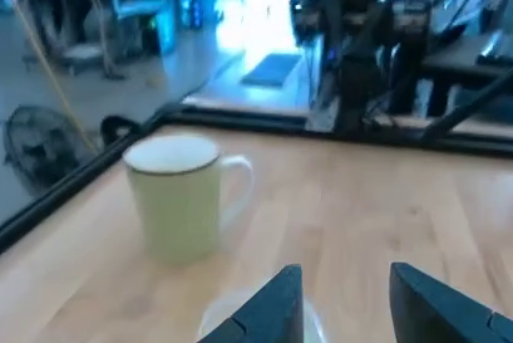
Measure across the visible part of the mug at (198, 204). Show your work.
True span ≈ 13.3 cm
Opposite edges: (180, 135), (211, 251)
Span in pixels = sqrt((211 - 180)^2 + (251 - 135)^2) = 120 px
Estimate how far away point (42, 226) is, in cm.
49.7
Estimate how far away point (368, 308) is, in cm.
40.3
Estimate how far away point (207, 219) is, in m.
0.432
